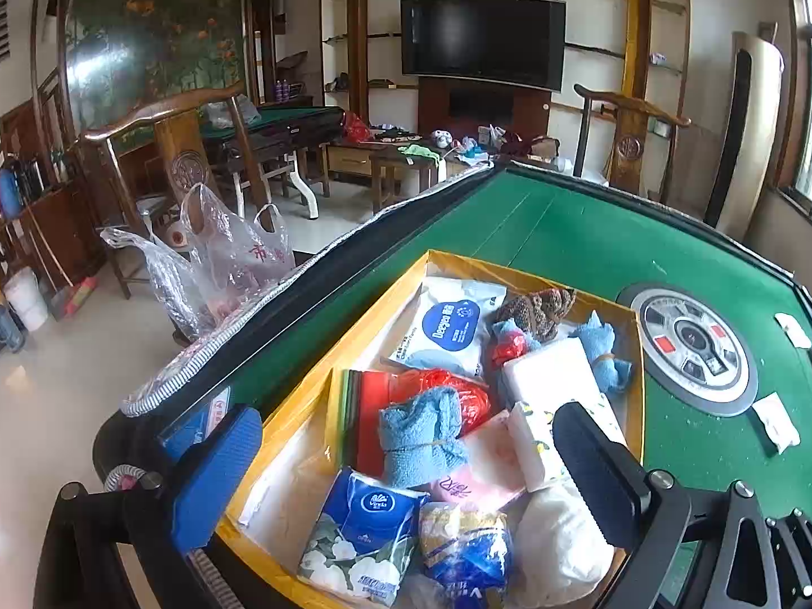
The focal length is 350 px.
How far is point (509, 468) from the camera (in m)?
0.18
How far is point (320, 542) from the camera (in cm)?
14.5
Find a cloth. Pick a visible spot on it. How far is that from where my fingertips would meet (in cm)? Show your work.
Where the fingertips would meet: pixel (406, 395), depth ≈ 13.1 cm
Cloth: pixel (418, 431), depth ≈ 17.1 cm
Forward = object depth - fingertip depth = 17.1 - 13.1 = 4.0 cm
Right of the fingertips ≈ 0.6 cm
Down from the fingertips ≈ 3.0 cm
Distance = √(forward² + right² + down²) = √(4.0² + 0.6² + 3.0²) = 5.0 cm
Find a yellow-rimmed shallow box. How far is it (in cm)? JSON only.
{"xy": [272, 512], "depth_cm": 17.8}
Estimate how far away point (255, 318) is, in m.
0.32
